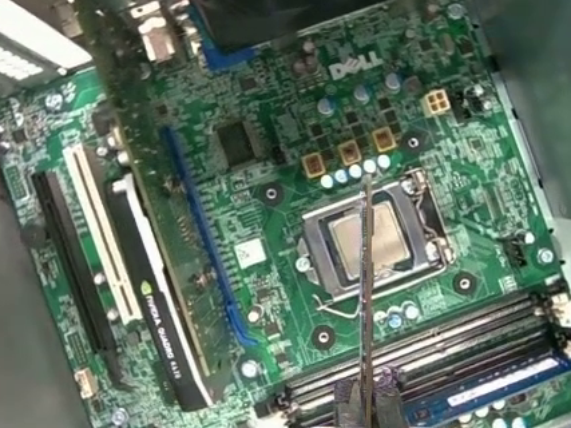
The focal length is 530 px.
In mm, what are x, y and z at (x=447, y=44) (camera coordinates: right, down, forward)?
(82, -85, 258)

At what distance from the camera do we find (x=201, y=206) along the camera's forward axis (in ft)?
0.85

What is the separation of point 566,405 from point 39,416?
249mm

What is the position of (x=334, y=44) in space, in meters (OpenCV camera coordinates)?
(0.025, -0.085, 0.263)

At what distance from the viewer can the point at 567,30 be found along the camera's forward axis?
0.20 m

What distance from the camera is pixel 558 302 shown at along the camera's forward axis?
0.25 metres

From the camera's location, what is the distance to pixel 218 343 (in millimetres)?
217

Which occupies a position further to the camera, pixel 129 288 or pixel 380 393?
pixel 129 288

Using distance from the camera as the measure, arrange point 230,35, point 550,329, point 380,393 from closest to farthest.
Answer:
point 380,393 → point 230,35 → point 550,329

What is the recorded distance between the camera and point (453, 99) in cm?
26.0

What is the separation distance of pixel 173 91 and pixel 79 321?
121 mm

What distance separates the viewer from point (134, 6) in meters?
0.23

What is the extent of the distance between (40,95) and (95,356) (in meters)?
0.13

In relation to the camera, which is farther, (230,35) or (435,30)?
(435,30)

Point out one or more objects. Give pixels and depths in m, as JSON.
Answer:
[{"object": "green motherboard", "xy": [284, 141], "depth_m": 0.265}, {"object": "CPU socket", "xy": [395, 236], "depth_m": 0.256}]

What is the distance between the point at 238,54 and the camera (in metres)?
0.26

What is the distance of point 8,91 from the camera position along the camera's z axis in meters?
0.27

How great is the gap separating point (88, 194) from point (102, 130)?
0.109 feet
